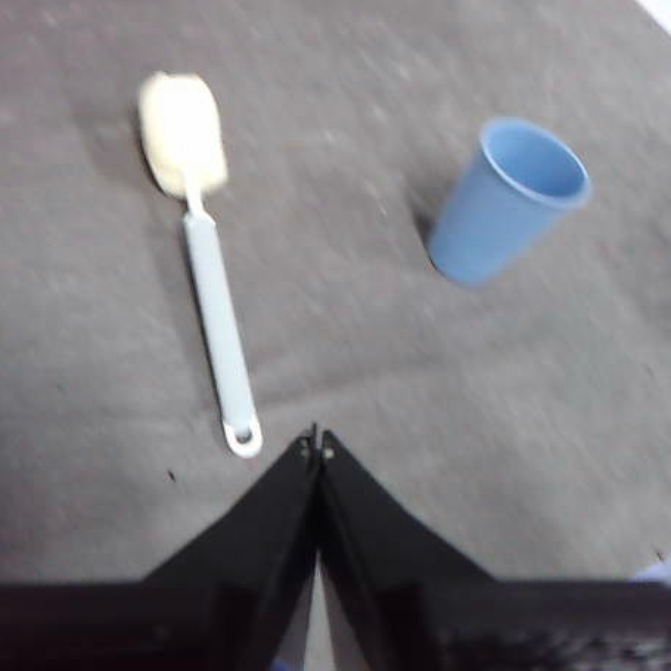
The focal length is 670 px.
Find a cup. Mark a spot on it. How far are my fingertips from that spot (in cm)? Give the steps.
Where the fingertips would meet: pixel (316, 453), depth ≈ 13.3 cm
Cup: pixel (505, 204), depth ≈ 43.6 cm
Forward = object depth − fingertip depth = 43.6 − 13.3 = 30.3 cm
Right of the fingertips ≈ 12.3 cm
Down from the fingertips ≈ -10.1 cm
Total distance = √(forward² + right² + down²) = √(30.3² + 12.3² + (-10.1)²) = 34.2 cm
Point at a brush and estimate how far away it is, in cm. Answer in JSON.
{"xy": [210, 279], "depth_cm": 41.5}
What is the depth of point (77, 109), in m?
0.50
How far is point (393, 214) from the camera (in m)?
0.55
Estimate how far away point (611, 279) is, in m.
0.60
